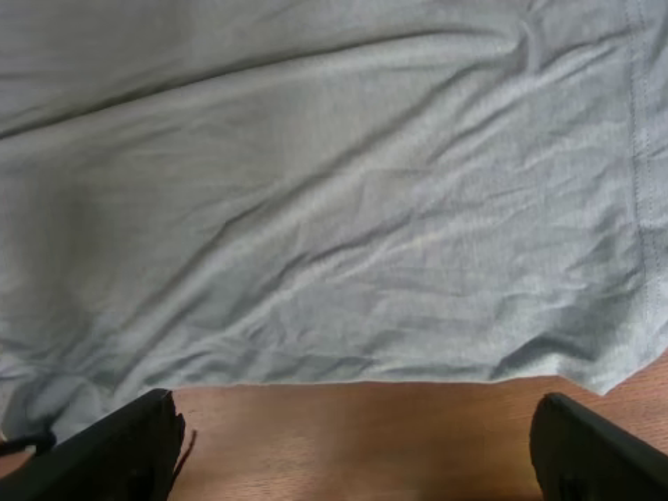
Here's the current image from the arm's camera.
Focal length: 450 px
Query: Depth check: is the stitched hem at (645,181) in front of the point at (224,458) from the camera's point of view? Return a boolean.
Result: True
